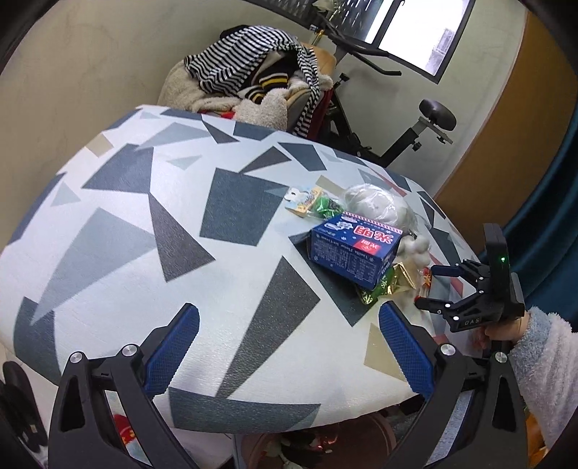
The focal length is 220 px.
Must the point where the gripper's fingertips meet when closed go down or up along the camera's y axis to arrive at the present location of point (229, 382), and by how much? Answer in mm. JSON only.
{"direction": "down", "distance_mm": 73}

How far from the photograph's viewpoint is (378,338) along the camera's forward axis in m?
0.206

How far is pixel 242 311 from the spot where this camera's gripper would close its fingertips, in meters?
0.072

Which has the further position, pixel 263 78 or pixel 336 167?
pixel 263 78

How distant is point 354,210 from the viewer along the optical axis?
318mm

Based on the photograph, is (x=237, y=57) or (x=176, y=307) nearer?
(x=176, y=307)

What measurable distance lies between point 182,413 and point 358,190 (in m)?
0.340

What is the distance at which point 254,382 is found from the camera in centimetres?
14.5

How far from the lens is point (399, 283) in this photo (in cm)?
24.1

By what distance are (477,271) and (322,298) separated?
26.6cm

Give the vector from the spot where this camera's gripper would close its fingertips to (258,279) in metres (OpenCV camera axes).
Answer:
(-0.028, 0.004, 0.083)

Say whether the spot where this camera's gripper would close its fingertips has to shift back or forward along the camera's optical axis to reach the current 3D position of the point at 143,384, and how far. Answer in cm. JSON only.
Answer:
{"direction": "back", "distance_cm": 7.8}

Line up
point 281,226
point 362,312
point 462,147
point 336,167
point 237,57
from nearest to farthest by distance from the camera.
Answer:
1. point 362,312
2. point 281,226
3. point 336,167
4. point 237,57
5. point 462,147

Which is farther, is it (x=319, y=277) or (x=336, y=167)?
(x=336, y=167)

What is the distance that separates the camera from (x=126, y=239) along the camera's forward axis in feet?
0.605

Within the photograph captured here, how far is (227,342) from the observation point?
0.527 ft

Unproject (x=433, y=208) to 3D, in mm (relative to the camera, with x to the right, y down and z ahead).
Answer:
(442, -95, 564)

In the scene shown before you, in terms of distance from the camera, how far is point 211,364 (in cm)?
14.3

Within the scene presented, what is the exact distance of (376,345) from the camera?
0.200 metres

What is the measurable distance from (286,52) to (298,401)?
37.00 inches

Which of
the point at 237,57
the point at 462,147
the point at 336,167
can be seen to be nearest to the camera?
the point at 336,167

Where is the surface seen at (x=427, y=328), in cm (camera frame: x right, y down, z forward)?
(18.6, 11.8, 23.6)

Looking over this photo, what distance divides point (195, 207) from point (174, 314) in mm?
136

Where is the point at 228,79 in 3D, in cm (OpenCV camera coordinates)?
(-21.7, -59.1, 64.1)

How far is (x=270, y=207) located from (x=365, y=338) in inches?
7.93

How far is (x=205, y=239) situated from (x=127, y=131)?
1.053 feet

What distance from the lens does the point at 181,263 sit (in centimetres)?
19.4
